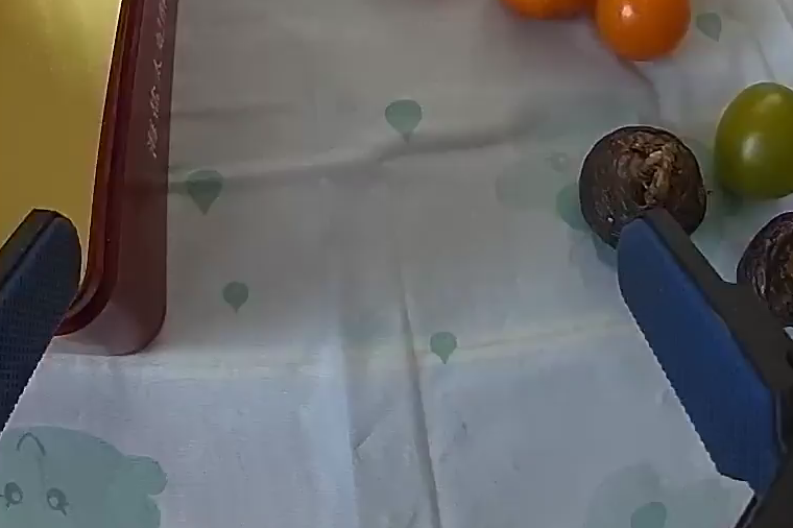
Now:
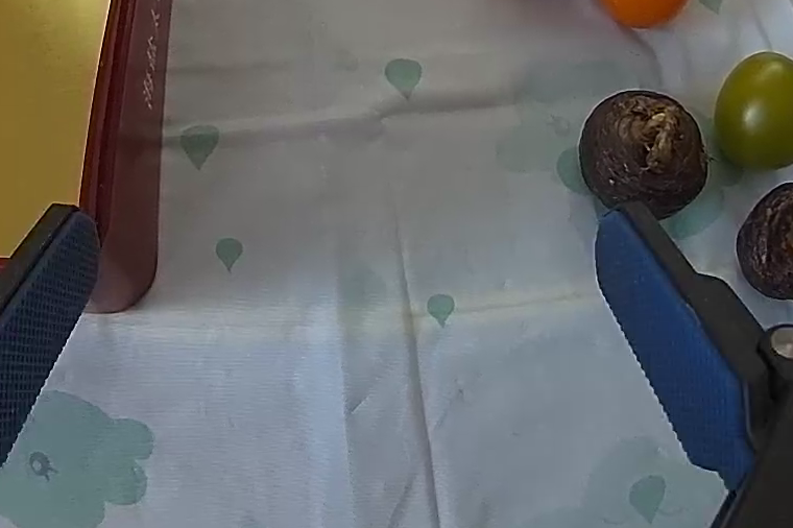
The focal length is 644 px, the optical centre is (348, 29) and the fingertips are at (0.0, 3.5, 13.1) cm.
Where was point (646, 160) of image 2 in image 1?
[644, 198]
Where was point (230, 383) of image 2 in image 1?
[239, 422]
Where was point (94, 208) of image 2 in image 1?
[102, 254]
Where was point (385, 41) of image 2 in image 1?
[385, 81]
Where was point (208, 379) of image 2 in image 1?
[218, 418]
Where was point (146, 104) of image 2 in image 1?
[151, 152]
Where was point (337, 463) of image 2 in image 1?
[344, 497]
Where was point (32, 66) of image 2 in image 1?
[41, 113]
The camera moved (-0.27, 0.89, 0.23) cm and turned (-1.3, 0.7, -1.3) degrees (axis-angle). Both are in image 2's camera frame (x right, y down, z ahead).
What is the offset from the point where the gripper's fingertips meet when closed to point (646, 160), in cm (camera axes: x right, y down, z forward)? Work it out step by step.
Same point in image 1: (644, 198)
Lens distortion: too large to triangulate
Estimated depth ≈ 15.8 cm
Right of the camera ≈ 8.0 cm
Down from the camera ≈ 3.5 cm
From the fingertips = (right, down, depth) - fingertips = (8.0, 3.5, 15.8) - (0.0, 3.5, 13.1) = (8.0, 0.0, 2.7) cm
Between the fingers? no
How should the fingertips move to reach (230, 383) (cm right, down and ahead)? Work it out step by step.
Same point in image 1: (239, 422)
Lens distortion: too large to triangulate
Estimated depth ≈ 14.6 cm
Right of the camera ≈ -3.0 cm
Down from the camera ≈ 9.1 cm
From the fingertips = (right, down, depth) - fingertips = (-3.0, 9.1, 14.6) - (0.0, 3.5, 13.1) = (-3.0, 5.6, 1.5) cm
Between the fingers? no
